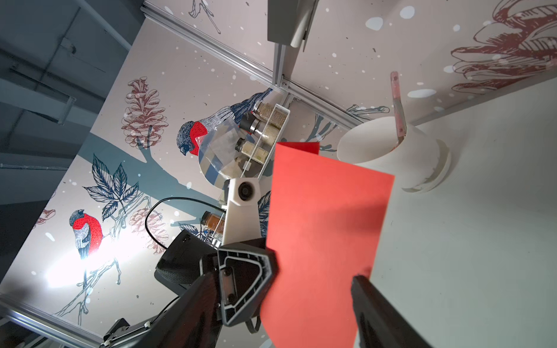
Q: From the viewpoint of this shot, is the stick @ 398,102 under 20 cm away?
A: No
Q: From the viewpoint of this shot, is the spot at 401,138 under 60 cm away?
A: Yes
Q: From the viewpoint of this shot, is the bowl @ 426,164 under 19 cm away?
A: No
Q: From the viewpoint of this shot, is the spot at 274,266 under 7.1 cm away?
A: No
